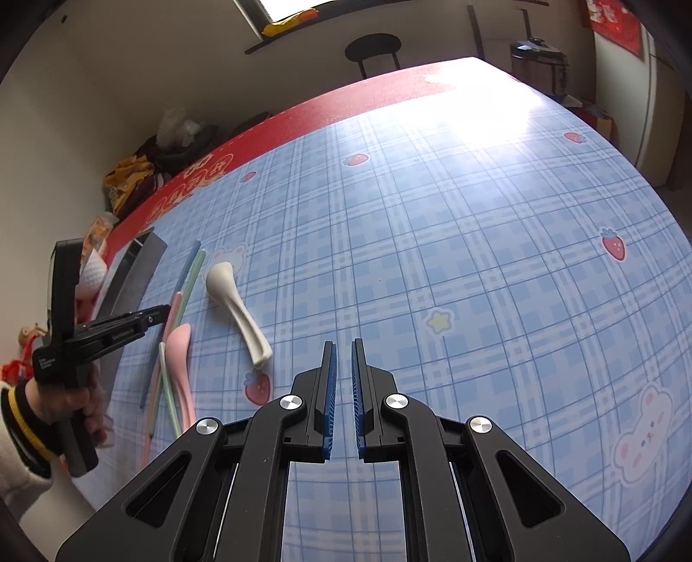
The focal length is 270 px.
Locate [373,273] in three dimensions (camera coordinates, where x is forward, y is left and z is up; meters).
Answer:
(0.193, -0.023, 0.010)

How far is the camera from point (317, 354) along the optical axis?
17.6 centimetres

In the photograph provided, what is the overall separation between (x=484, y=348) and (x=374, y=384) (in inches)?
3.39

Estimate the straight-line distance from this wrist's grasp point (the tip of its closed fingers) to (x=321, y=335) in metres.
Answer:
0.06

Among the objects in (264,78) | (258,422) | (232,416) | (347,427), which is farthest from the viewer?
(264,78)

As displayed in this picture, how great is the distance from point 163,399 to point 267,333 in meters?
0.15

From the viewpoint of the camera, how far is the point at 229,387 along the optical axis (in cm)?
18.9

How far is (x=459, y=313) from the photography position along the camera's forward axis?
0.502 feet

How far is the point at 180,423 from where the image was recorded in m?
0.19

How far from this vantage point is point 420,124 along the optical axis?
276 millimetres

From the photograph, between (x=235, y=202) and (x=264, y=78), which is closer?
(x=235, y=202)

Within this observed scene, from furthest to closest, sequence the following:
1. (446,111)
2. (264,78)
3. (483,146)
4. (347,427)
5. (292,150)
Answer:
(264,78) → (292,150) → (446,111) → (483,146) → (347,427)

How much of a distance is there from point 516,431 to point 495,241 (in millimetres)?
126

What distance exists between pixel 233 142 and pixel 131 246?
32.4 cm

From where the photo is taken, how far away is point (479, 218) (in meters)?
0.18

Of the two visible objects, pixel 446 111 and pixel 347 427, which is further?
pixel 446 111

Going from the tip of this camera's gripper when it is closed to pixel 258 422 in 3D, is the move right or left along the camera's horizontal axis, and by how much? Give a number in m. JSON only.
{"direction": "left", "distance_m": 0.025}

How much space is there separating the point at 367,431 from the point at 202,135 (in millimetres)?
1296

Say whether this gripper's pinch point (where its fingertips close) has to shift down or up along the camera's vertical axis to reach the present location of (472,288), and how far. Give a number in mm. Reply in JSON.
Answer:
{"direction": "up", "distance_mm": 36}

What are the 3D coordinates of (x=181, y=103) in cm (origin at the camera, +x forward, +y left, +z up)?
(91.9, 79.9, 91.6)

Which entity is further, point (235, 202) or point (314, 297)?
point (235, 202)

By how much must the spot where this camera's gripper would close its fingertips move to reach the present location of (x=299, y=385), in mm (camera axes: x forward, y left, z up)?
(-39, 16, 1)

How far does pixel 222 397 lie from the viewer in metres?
0.19

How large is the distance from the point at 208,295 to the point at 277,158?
23.2 centimetres

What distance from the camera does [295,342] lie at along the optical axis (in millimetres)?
188

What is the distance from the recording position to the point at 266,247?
0.26m

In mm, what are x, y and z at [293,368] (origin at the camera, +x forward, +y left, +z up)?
(177, 33, -56)
